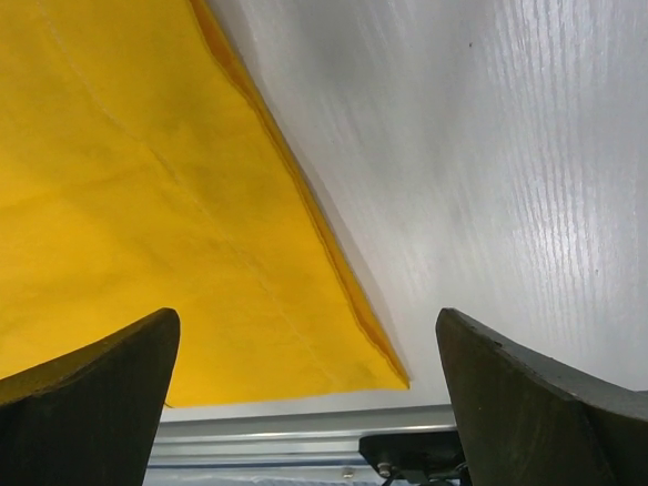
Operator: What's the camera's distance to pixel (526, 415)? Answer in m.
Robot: Roughly 0.088 m.
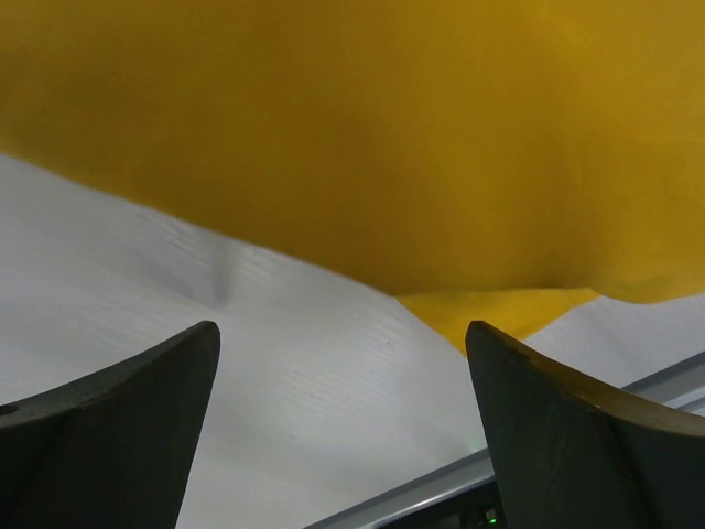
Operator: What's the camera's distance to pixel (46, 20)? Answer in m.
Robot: Roughly 0.097 m.
